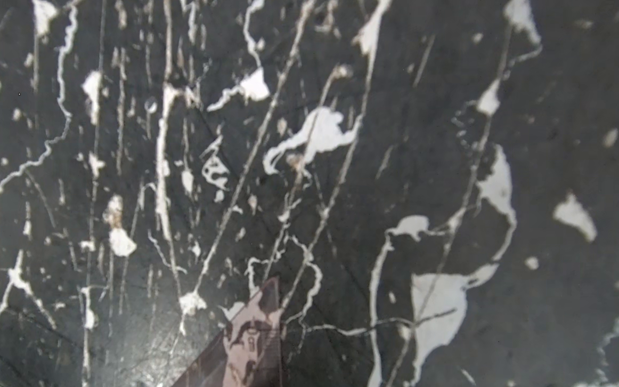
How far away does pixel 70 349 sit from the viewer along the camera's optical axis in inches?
3.07

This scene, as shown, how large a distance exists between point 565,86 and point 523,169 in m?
0.02

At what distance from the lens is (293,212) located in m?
0.08

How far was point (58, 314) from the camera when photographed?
3.05 inches

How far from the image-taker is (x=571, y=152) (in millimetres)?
83

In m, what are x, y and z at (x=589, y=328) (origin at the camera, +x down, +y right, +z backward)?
(0.028, 0.061, -0.085)

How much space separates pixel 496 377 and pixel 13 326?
117 mm

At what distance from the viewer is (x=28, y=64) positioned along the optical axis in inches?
2.94

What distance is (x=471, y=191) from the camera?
82 mm

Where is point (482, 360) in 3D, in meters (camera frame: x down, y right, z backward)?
(0.036, 0.039, -0.084)

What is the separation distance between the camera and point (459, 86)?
0.08m

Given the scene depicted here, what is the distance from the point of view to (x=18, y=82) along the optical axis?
0.245 feet

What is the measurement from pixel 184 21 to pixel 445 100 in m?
0.06

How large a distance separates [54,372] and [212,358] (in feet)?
0.14

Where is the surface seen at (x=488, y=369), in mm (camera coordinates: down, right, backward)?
(38, 40, -84)

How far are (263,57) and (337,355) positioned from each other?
0.06 metres

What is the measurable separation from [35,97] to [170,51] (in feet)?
0.11

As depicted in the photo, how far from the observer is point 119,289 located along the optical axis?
3.08 inches
